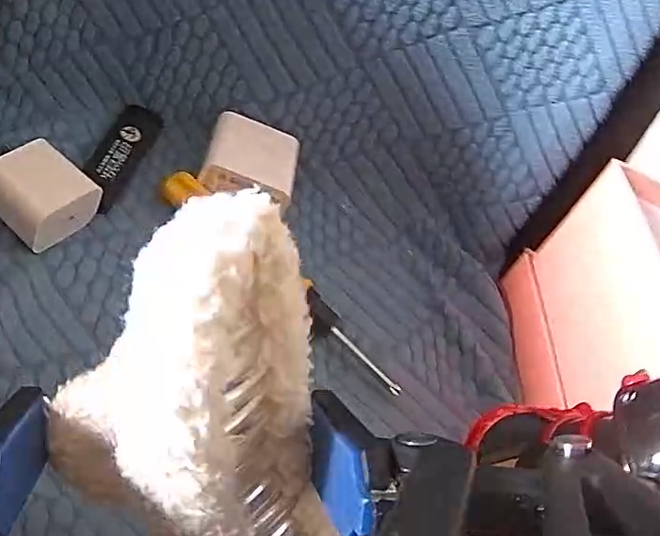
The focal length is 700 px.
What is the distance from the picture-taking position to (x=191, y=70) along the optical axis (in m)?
0.38

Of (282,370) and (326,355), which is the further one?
(326,355)

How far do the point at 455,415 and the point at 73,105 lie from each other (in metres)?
0.27

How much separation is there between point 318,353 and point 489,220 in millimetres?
155

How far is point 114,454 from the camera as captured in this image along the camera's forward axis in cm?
11.8

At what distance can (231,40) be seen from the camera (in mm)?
368

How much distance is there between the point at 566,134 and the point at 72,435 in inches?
13.69

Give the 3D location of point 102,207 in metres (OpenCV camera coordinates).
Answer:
(-0.113, -0.030, 0.338)

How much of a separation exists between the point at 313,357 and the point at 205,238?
247 mm

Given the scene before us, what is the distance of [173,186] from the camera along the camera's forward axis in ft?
1.17

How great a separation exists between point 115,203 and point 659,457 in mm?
283

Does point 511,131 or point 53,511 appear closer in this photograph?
point 53,511

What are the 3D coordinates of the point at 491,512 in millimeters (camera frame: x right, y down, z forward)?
(25, 36, 99)

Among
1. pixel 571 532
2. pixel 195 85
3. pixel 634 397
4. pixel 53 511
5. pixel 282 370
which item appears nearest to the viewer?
pixel 571 532

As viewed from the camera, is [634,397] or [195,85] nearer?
[634,397]

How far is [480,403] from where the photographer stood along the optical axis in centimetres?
37.8

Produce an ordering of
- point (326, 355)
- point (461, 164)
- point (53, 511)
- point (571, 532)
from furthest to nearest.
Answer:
point (461, 164) → point (326, 355) → point (53, 511) → point (571, 532)

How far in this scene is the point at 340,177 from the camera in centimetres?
43.1

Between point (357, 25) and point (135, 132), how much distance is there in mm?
136

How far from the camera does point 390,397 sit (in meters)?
0.35

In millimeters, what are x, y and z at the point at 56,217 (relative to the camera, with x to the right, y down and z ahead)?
(-123, -23, 301)

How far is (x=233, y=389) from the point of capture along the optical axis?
0.365 feet

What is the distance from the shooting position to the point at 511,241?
44.7 centimetres
